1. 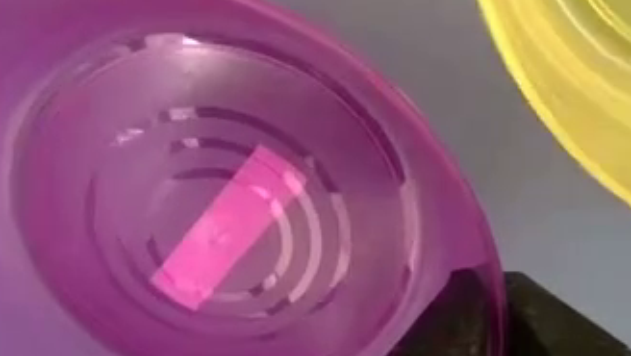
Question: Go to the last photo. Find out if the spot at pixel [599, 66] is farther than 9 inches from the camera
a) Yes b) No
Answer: b) No

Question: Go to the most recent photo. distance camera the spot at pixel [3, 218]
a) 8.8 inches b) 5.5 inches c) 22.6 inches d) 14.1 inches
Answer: b) 5.5 inches

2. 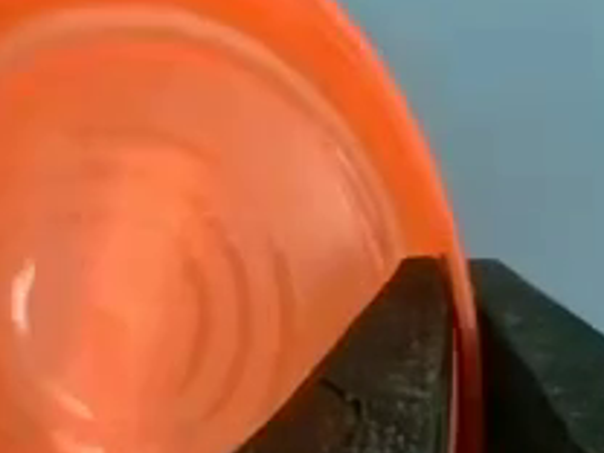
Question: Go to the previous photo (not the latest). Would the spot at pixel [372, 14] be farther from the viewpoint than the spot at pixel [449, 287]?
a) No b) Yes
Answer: b) Yes

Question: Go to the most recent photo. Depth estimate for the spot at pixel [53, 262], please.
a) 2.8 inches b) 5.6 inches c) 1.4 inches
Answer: b) 5.6 inches

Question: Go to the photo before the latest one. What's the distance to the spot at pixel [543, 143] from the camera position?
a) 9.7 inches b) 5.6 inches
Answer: b) 5.6 inches

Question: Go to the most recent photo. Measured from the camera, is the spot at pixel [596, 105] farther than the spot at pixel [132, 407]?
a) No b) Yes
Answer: b) Yes

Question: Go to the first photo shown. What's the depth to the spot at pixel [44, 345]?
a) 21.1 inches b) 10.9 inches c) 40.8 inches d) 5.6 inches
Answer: d) 5.6 inches

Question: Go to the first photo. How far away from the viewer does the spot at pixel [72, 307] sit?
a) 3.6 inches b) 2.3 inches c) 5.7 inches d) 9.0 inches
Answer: c) 5.7 inches

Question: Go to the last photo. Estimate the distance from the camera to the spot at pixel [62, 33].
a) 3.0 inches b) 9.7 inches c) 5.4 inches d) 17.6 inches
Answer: c) 5.4 inches

